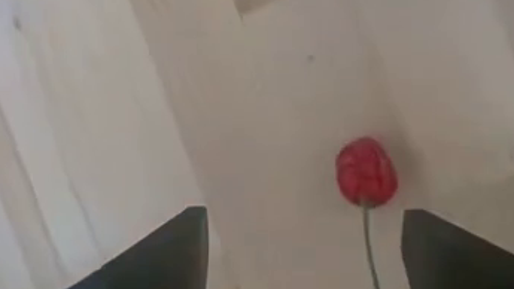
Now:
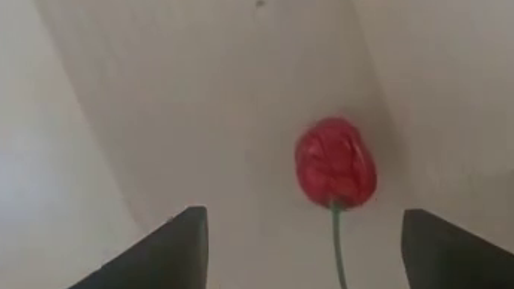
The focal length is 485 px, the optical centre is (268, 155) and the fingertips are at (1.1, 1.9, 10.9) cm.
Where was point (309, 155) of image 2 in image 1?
[345, 164]
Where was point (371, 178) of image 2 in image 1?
[393, 181]
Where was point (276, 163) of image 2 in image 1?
[321, 173]
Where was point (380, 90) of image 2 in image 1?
[398, 121]
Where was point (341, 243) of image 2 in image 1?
[370, 232]
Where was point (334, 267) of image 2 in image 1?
[364, 252]
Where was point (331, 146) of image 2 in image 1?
[362, 157]
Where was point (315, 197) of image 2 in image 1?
[349, 197]
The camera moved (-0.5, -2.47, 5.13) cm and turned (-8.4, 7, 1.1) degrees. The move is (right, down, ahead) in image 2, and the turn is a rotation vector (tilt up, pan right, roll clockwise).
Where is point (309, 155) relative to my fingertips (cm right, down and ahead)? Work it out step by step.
Match in image 1: (345, 164)
Lens distortion: small
Corrected for the turn = (345, 164) rotated by (8.4, -7, -1.1) degrees = (285, 92)
Shift in y = 92 - 155 = -63 px
Pixels from centre = 92 - 155 = -63 px
Depth = (focal length · move down - pixels from centre · move ahead) / shift = (485 · (-2.47) - (-63) · 5.13) / (-63) = (-1197.95 - (-323.19)) / (-63) = -874.76 / (-63) = 13.9 cm
Right of the camera = (x - centre x) · depth / focal length = (309 - 268) · 13.9 / 485 = 1.2 cm
Down from the camera = (y - centre y) · depth / focal length = (155 - 155) · 13.9 / 485 = 0.0 cm
From the fingertips = (right, down, depth) - fingertips = (1.2, 0.0, 13.9) - (1.1, 1.9, 10.9) = (0.1, -1.9, 3.0) cm
Between the fingers? no
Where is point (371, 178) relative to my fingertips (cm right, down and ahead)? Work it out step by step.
Match in image 1: (393, 181)
Lens distortion: small
Corrected for the turn = (393, 181) rotated by (8.4, -7, -1.1) degrees = (331, 108)
Shift in y = 108 - 178 = -70 px
Pixels from centre = 108 - 155 = -47 px
Depth = (focal length · move down - pixels from centre · move ahead) / shift = (485 · (-2.47) - (-47) · 5.13) / (-70) = (-1197.95 - (-241.11)) / (-70) = -956.84 / (-70) = 13.7 cm
Right of the camera = (x - centre x) · depth / focal length = (371 - 268) · 13.7 / 485 = 2.9 cm
Down from the camera = (y - centre y) · depth / focal length = (178 - 155) · 13.7 / 485 = 0.6 cm
From the fingertips = (right, down, depth) - fingertips = (2.9, 0.6, 13.7) - (1.1, 1.9, 10.9) = (1.8, -1.3, 2.8) cm
Between the fingers? no
